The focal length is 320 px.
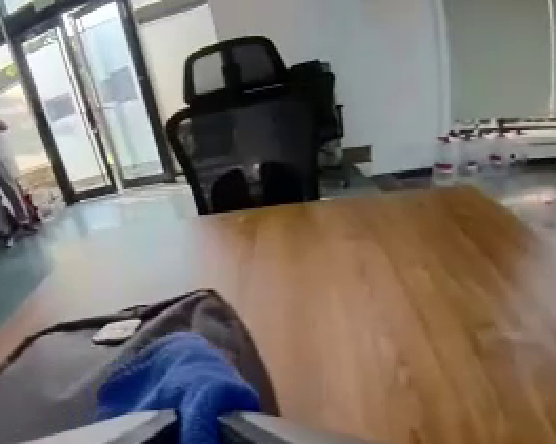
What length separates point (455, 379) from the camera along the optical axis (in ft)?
1.02

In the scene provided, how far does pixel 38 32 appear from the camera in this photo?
311.5cm

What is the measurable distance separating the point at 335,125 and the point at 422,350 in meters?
3.02

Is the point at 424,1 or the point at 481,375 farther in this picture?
the point at 424,1

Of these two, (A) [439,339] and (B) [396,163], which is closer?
(A) [439,339]

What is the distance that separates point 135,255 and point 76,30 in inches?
165.56

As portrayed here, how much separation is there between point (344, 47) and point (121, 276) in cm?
339.6

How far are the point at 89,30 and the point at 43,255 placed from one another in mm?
2864

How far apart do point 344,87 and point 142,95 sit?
7.748 feet

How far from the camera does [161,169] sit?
4.01 metres

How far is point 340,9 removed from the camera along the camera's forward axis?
9.905 feet

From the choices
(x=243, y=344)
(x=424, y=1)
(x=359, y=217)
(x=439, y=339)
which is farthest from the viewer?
(x=424, y=1)

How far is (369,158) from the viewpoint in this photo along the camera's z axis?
12.070ft

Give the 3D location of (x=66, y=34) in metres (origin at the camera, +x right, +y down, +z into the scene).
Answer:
(-2.513, -2.494, 3.176)

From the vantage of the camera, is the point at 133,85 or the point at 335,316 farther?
the point at 133,85

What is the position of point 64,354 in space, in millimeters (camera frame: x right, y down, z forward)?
(-214, 136, 257)

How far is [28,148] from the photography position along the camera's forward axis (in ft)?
12.04

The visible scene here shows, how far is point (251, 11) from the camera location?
3.03m

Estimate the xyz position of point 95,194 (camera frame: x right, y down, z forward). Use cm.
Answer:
(-258.2, -44.8, 406.8)

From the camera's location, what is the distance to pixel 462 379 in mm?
310

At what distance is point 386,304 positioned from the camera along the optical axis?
43.2cm

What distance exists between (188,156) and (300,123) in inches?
15.63

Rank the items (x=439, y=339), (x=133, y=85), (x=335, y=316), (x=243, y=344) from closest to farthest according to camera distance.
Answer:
1. (x=243, y=344)
2. (x=439, y=339)
3. (x=335, y=316)
4. (x=133, y=85)
